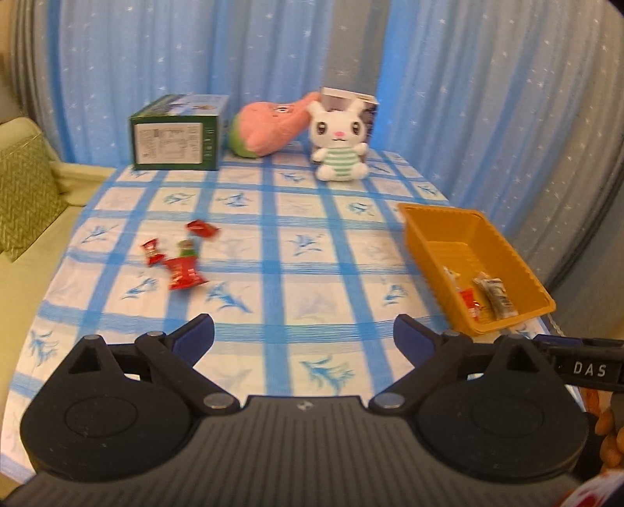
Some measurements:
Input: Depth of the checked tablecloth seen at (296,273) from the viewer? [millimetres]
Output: 415 millimetres
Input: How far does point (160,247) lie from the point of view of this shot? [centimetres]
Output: 40.6 centimetres
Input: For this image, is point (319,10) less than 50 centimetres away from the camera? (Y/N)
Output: N
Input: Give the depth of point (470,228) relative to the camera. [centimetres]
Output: 52.8 centimetres
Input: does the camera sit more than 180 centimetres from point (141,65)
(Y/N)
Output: N
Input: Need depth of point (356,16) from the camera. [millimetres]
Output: 604 millimetres
